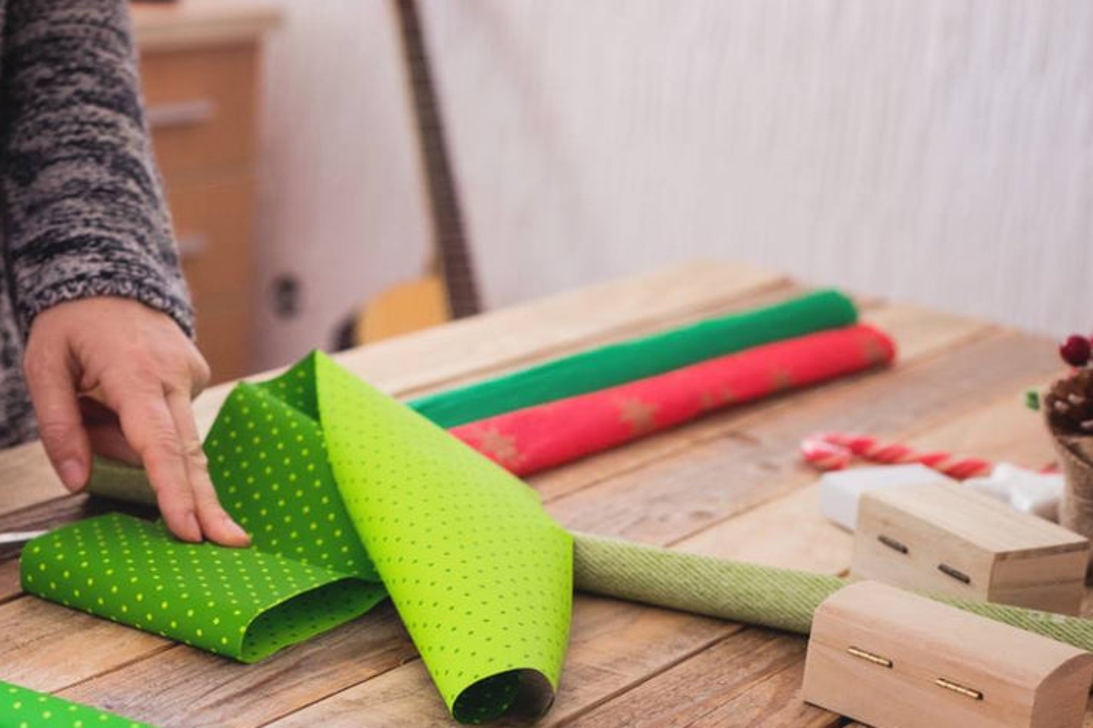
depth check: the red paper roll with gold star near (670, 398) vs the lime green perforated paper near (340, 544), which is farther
The red paper roll with gold star
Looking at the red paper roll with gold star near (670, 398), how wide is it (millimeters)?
36 millimeters
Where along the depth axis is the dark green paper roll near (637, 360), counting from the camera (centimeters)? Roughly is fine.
181 centimeters
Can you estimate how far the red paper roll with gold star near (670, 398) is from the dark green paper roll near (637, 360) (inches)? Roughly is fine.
3 inches
